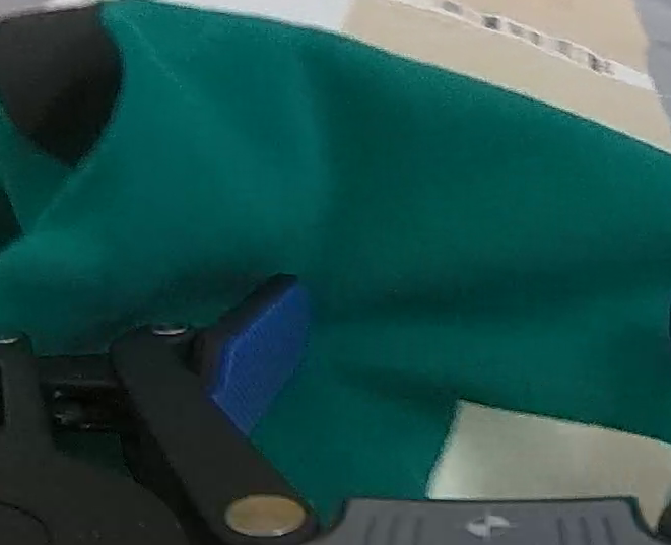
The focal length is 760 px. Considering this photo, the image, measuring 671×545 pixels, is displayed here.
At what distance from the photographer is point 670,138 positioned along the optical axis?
1.611 feet

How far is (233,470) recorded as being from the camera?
76 millimetres

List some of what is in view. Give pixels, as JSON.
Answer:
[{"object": "green garment", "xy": [473, 208]}]

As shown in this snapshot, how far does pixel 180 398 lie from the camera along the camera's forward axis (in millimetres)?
91

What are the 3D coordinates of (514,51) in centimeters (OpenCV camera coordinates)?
(12.7, -15.8, 51.9)

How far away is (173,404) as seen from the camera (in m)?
0.089

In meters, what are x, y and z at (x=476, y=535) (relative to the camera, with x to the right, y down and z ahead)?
(0.011, 0.024, 0.064)

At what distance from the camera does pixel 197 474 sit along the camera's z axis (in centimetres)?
7.6

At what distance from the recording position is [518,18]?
55.7cm

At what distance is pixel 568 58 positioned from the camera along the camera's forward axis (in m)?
0.538

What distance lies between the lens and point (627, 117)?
497 mm
